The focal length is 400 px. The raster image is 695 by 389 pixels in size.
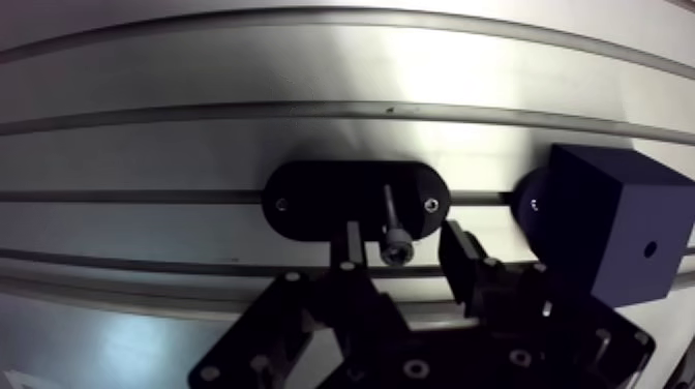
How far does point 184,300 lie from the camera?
247 millimetres

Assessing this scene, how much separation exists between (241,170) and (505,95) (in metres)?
0.153

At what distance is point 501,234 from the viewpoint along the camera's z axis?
23.4 cm

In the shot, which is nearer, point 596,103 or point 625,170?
point 625,170

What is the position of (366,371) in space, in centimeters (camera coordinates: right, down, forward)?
(0.8, 4.2, 9.0)

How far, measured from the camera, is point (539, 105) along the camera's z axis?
0.203 m

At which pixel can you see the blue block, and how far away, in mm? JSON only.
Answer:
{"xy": [610, 233], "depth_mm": 157}

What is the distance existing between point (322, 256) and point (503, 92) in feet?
0.467

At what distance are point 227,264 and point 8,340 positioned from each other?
25.0cm

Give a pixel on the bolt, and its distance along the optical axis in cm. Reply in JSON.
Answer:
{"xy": [393, 233], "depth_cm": 17.8}

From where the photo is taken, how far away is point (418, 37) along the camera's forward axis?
0.191 m

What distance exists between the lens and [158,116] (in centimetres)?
20.9

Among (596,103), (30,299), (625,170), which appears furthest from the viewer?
(30,299)

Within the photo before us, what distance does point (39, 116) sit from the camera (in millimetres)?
200

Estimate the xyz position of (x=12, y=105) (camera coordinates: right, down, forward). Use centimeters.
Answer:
(-21.4, -6.3, 19.6)

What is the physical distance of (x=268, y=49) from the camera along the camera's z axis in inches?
7.60

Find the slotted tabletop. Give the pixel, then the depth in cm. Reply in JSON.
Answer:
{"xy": [207, 73], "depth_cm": 19.7}

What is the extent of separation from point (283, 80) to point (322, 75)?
20 mm

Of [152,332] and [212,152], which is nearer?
[212,152]

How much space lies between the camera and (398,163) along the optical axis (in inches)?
8.34
